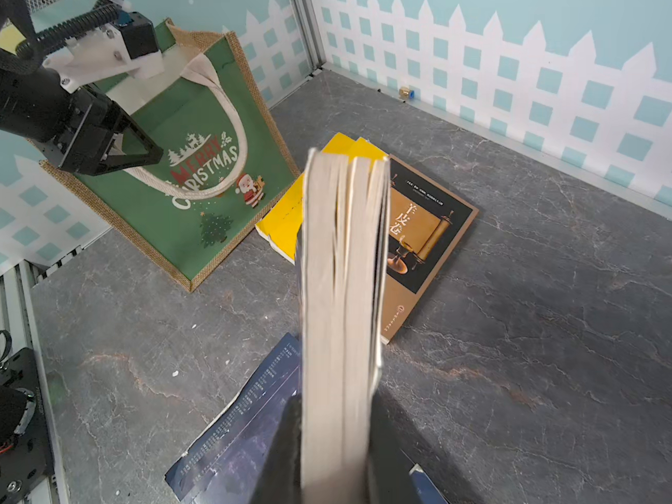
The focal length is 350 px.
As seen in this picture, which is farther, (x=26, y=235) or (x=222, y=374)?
(x=26, y=235)

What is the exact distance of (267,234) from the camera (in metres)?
0.50

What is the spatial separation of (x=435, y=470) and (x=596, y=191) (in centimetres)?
38.2

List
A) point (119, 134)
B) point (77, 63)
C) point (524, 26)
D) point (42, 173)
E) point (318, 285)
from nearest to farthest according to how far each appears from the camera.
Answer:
1. point (318, 285)
2. point (77, 63)
3. point (119, 134)
4. point (524, 26)
5. point (42, 173)

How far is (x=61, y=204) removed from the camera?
0.65 m

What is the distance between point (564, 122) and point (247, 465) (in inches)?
22.45

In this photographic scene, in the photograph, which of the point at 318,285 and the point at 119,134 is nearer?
the point at 318,285

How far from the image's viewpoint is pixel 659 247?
0.40 m

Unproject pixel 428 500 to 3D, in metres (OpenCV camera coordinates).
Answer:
(0.079, 0.196, 0.312)

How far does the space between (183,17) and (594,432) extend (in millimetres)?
816

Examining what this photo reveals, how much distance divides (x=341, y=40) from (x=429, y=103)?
0.820 ft

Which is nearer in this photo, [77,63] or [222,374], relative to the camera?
[77,63]

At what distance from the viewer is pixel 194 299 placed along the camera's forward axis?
51.9 cm

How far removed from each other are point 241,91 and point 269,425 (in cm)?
37.8

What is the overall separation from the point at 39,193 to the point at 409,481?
2.574 ft

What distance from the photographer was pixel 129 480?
16.08 inches

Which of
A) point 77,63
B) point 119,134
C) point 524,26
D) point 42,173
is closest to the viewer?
point 77,63

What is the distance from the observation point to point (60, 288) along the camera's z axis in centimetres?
59.5

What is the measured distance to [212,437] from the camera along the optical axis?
15.67 inches

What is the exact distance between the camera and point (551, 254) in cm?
42.6

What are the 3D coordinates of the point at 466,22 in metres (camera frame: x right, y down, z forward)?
(0.193, -0.318, 0.491)

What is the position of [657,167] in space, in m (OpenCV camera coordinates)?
(0.404, -0.100, 0.428)

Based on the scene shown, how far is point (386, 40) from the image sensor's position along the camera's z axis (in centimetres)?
63.3
